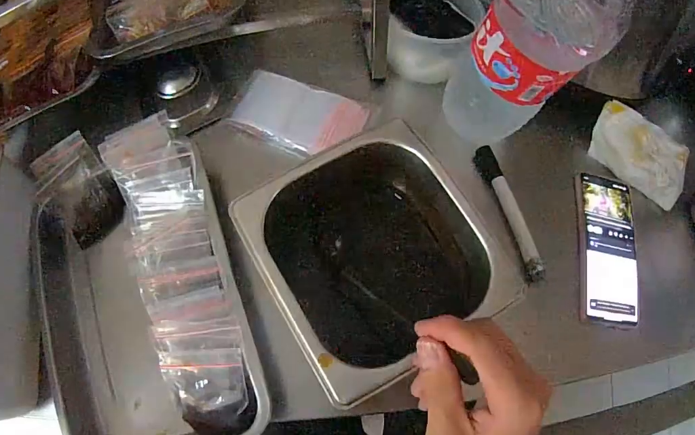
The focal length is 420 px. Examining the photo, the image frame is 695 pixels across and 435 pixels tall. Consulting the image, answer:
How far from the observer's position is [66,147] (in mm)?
346

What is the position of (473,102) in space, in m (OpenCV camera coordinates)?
(0.137, -0.126, 0.428)

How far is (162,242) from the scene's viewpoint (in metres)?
0.35

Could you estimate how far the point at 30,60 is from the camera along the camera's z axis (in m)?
0.40

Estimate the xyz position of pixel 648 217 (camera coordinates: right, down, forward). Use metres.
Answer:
(0.368, -0.019, 0.414)

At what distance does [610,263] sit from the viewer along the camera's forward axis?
39.4 cm

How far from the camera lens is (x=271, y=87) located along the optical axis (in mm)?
456

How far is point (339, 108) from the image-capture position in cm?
44.9

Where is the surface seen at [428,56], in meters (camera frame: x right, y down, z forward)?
(0.092, -0.180, 0.438)

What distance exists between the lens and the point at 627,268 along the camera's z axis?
0.39 m

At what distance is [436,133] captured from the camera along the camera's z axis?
0.49 metres

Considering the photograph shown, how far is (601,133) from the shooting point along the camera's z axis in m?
0.43
